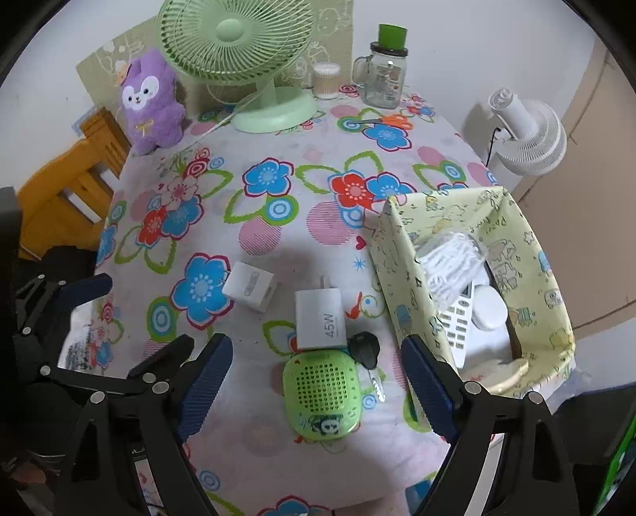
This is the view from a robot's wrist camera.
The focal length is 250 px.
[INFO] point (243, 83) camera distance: 280 millimeters.
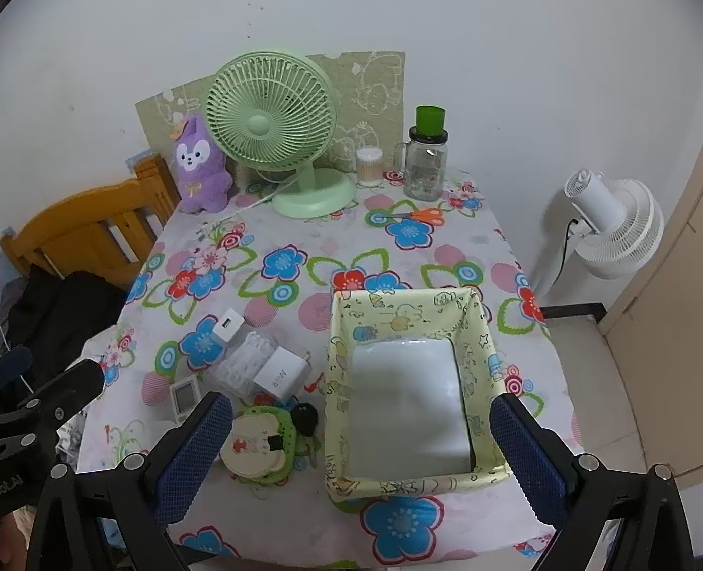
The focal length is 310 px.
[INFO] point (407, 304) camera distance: 326 millimeters.
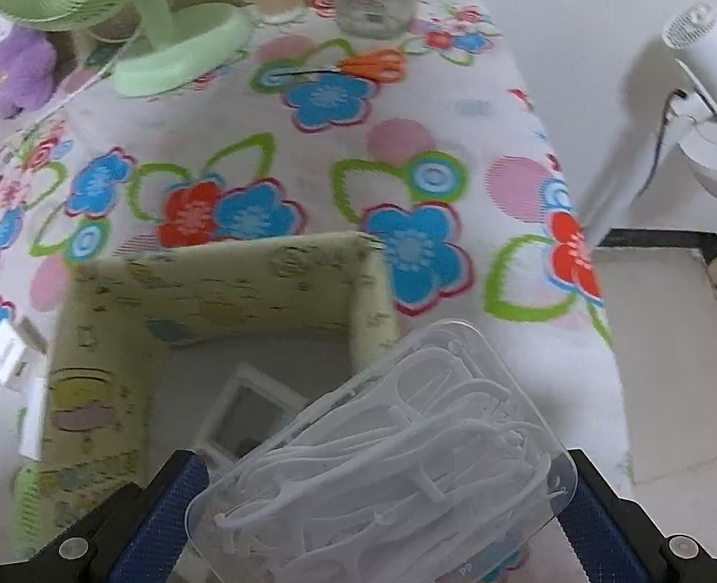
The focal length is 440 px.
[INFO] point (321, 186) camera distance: 314 millimeters.
